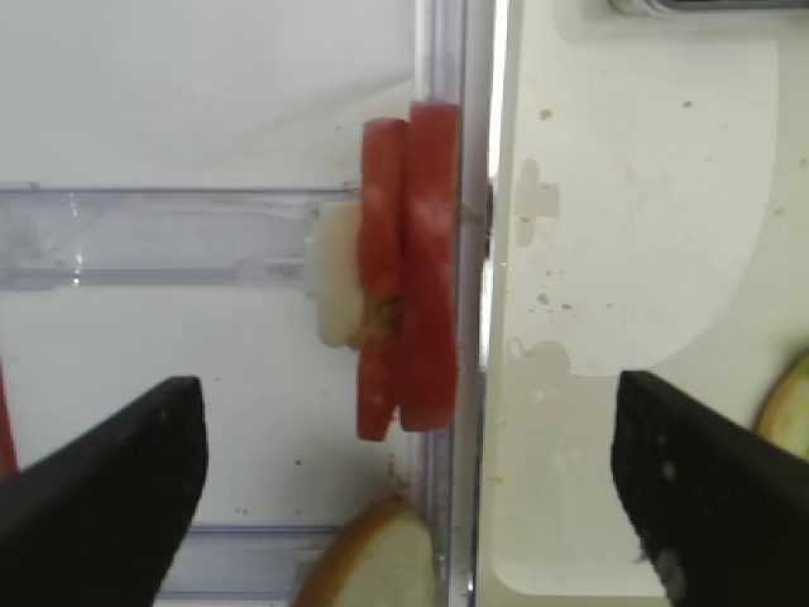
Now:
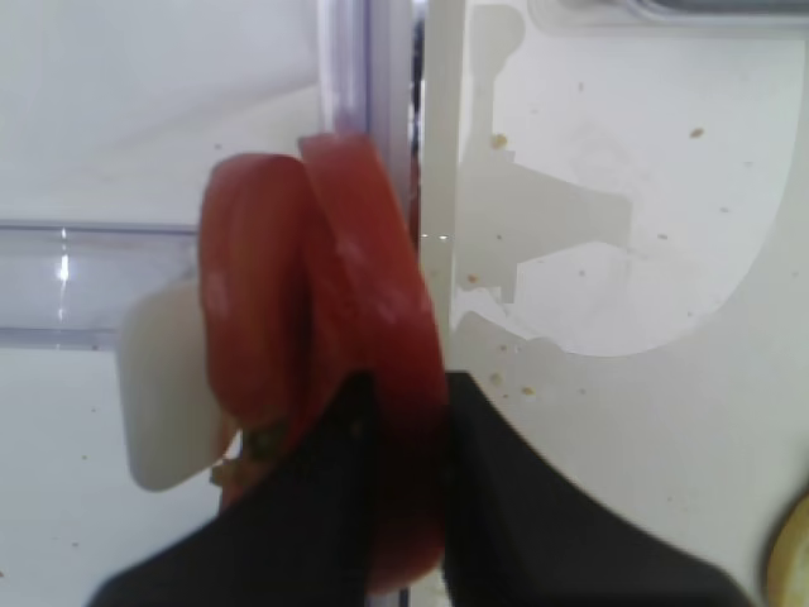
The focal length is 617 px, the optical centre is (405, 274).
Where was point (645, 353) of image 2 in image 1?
[657, 273]
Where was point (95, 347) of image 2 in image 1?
[240, 283]
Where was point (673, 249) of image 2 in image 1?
[674, 191]
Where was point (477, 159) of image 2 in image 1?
[529, 129]
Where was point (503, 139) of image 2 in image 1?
[549, 113]
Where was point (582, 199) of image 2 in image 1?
[606, 155]
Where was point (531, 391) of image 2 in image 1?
[572, 307]
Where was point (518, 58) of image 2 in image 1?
[558, 54]
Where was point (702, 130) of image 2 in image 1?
[695, 103]
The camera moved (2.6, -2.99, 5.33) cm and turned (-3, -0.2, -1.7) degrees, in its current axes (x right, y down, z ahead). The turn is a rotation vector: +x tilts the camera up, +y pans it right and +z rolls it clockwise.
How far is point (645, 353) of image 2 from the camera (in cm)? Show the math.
Same point in image 1: (657, 273)
Lens distortion: small
Without the rotation = (657, 273) rotated by (3, 0.2, 1.7) degrees = (660, 248)
Parallax in y = 248 - 353 = -105 px
Pixels from centre = 248 - 274 = -26 px
Depth = (focal length * move down - pixels from centre * move ahead) / parallax = (617 * (-2.99) - (-26) * 5.33) / (-105) = (-1844.83 - (-138.58)) / (-105) = -1706.25 / (-105) = 16.2 cm
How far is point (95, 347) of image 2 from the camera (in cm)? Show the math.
Same point in image 1: (240, 283)
Lens distortion: small
Without the rotation = (240, 283) rotated by (3, 0.2, 1.7) degrees = (242, 246)
Parallax in x = 242 - 95 = 147 px
Pixels from centre = 242 - 405 = -163 px
Depth = (focal length * move right - pixels from centre * move ahead) / parallax = (617 * 2.6 - (-163) * 5.33) / 147 = (1604.2 - (-868.79)) / 147 = 2472.99 / 147 = 16.8 cm
